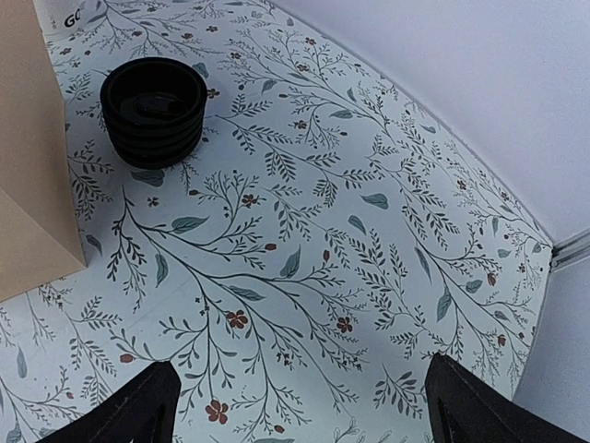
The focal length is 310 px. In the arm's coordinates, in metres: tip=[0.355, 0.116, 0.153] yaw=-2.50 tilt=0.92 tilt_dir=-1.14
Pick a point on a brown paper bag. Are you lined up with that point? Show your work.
Brown paper bag: at (40, 240)
Where the gripper would land if it went straight down: (251, 369)
Error right in the image: about -0.148 m
Error up in the image: about 0.063 m
Image right, in the arm's axes = (cos(yaw), sin(yaw)) = (cos(-2.50), sin(-2.50)) = (-0.801, -0.598)
Image up, in the arm's axes = (-sin(yaw), cos(yaw)) = (0.598, -0.801)
Move = error right * image right + error up * image up = -0.148 * (-0.801, -0.598) + 0.063 * (0.598, -0.801) = (0.156, 0.038) m
New position = tip + move = (0.355, 0.116) + (0.156, 0.038) = (0.511, 0.154) m
Length of the move = sqrt(0.156^2 + 0.038^2) = 0.161 m
Lined up (within 0.02 m)? 0.161 >= 0.02, so no
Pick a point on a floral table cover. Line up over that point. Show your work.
Floral table cover: at (330, 245)
Where the gripper would land if it went straight down: (251, 369)
Error right in the image: about 0.069 m
Error up in the image: about 0.109 m
Image right, in the arm's axes = (cos(yaw), sin(yaw)) = (cos(-2.50), sin(-2.50)) = (-0.801, -0.598)
Image up, in the arm's axes = (-sin(yaw), cos(yaw)) = (0.598, -0.801)
Move = error right * image right + error up * image up = 0.069 * (-0.801, -0.598) + 0.109 * (0.598, -0.801) = (0.010, -0.129) m
New position = tip + move = (0.355, 0.116) + (0.010, -0.129) = (0.365, -0.013) m
Length of the move = sqrt(0.010^2 + (-0.129)^2) = 0.129 m
Lined up before the move (within 0.02 m)? 0.129 >= 0.02, so no
